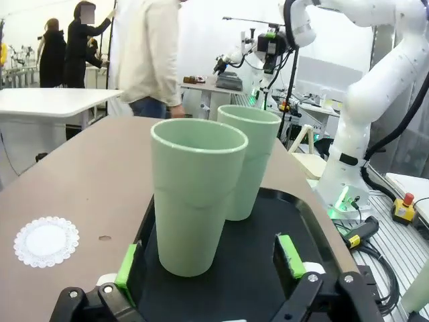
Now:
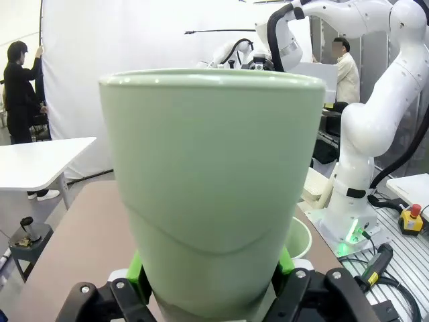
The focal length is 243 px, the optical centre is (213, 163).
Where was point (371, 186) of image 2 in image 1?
[364, 158]
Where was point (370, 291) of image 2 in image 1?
[350, 254]
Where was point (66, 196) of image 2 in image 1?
hidden
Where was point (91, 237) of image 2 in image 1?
[105, 144]
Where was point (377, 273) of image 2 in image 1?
[359, 236]
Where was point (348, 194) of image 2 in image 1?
[341, 159]
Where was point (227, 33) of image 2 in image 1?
[263, 25]
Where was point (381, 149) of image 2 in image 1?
[373, 118]
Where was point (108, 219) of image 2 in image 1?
[123, 136]
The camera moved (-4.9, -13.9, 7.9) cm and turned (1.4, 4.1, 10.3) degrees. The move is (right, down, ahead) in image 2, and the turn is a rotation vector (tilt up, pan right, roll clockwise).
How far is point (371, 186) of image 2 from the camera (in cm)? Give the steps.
Match in image 1: (364, 158)
Lens distortion: too large to triangulate
Estimated depth ≈ 57.8 cm
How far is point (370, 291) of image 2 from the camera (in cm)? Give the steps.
Match in image 1: (350, 254)
Lens distortion: too large to triangulate
Estimated depth ≈ 45.2 cm
